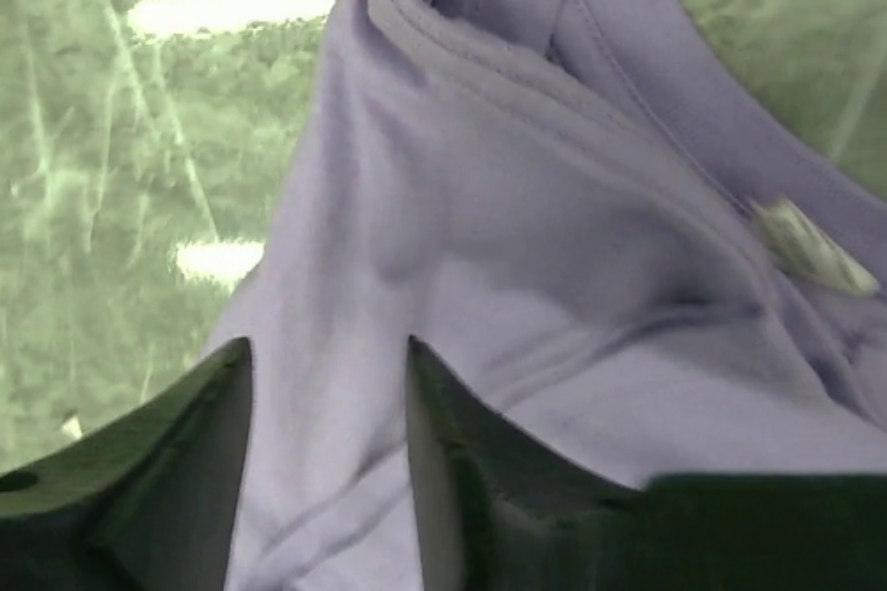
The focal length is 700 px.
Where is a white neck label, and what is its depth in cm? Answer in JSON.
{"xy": [816, 251], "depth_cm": 14.9}
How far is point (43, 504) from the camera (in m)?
0.06
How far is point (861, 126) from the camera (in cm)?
13.7
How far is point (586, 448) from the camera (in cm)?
18.0
